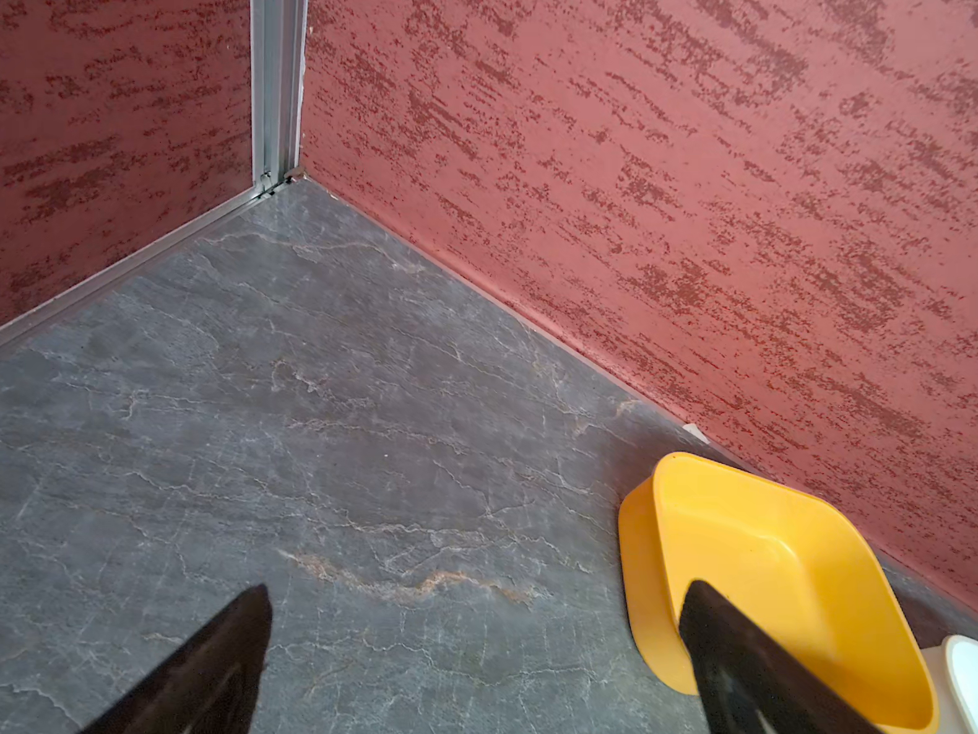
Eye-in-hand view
To be in line with the yellow tub at (645, 580), the fingertips should slide 126 mm to the right.
To be level with the yellow tub at (645, 580), the gripper must still advance 146 mm.
